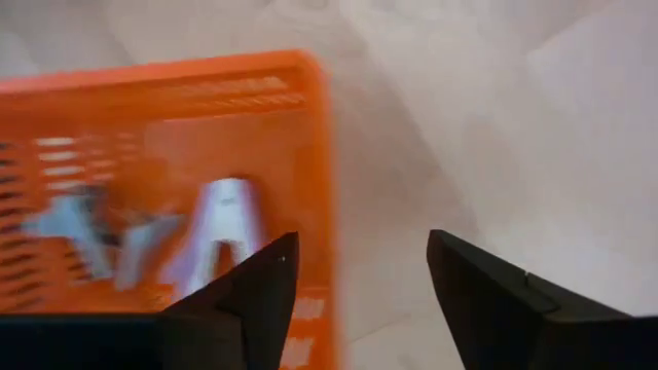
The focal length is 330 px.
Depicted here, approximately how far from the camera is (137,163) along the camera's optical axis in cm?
15.6

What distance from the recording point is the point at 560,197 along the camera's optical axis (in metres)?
0.136

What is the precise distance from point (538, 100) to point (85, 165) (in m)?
0.199

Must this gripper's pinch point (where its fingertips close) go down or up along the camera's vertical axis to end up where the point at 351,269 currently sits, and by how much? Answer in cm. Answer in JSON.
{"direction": "down", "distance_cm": 2.2}

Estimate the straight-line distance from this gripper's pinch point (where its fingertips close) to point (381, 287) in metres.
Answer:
0.062

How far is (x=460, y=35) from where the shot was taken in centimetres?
13.0

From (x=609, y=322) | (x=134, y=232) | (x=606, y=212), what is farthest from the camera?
(x=134, y=232)

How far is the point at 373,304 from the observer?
0.165 m

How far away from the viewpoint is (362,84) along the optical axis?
0.467ft

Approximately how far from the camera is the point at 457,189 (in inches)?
5.66

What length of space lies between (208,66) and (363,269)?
113 mm

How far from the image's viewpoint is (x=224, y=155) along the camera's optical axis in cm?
15.1

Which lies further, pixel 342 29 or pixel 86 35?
pixel 86 35

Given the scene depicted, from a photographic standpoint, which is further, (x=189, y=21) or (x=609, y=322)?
(x=189, y=21)

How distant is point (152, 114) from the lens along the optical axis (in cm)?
14.2

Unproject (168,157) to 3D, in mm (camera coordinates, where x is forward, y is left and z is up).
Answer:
(155, 76, 14)

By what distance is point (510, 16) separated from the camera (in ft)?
0.410

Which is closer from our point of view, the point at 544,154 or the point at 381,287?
the point at 544,154

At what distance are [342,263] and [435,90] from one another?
9.0 centimetres

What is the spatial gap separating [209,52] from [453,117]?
11.4 centimetres

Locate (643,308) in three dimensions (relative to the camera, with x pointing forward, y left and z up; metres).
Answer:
(0.138, -0.131, -0.051)

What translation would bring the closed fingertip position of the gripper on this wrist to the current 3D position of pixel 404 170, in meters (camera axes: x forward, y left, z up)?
(0.037, -0.022, 0.026)

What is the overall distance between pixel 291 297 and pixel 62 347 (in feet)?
0.203

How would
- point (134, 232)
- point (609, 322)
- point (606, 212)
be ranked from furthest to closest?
point (134, 232)
point (606, 212)
point (609, 322)

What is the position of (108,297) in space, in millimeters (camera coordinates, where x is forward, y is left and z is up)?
(158, 107, -53)

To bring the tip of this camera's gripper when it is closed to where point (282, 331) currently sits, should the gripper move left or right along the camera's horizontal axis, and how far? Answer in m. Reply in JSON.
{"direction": "left", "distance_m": 0.023}
